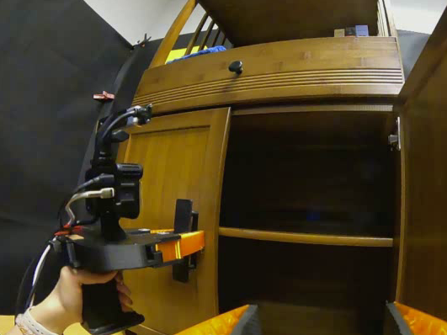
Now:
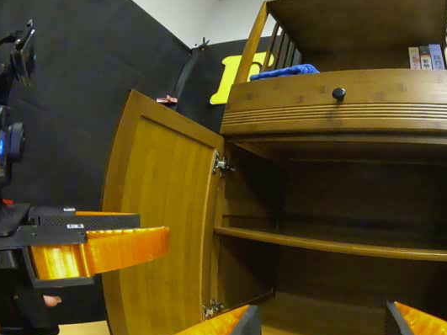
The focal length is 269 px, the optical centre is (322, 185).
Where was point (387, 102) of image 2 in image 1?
[285, 71]
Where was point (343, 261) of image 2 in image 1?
[268, 254]
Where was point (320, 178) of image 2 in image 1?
[240, 166]
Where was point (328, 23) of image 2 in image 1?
[257, 11]
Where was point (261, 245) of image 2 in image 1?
hidden
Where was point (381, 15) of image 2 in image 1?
out of view
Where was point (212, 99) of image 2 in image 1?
hidden
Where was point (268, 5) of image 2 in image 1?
out of view
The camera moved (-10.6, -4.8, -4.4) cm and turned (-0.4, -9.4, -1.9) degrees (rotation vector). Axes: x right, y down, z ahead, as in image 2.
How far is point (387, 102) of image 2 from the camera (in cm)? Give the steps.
Match in image 1: (285, 71)
Lens distortion: too large to triangulate
Depth by eye ≈ 46.7 cm
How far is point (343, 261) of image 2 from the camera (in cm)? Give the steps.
Match in image 1: (268, 254)
Lens distortion: too large to triangulate
Depth by eye ≈ 81.0 cm
